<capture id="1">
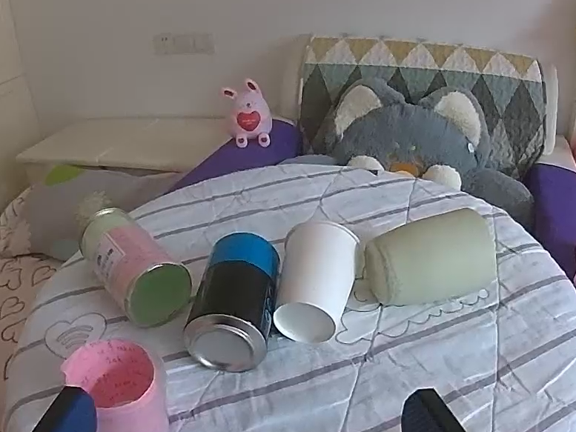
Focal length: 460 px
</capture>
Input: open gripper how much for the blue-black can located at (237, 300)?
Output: 62 millimetres
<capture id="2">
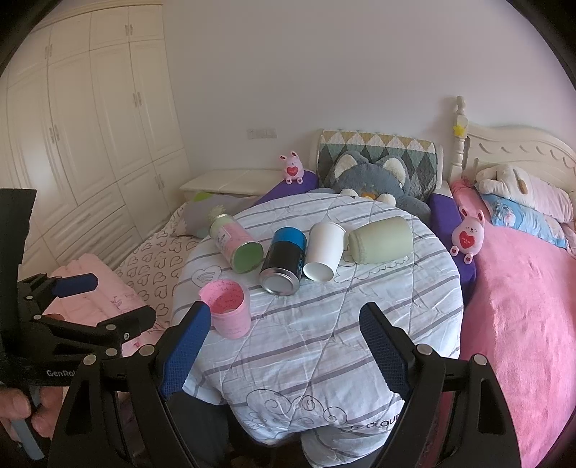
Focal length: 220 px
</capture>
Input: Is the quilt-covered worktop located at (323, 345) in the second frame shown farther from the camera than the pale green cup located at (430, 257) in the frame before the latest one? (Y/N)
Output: N
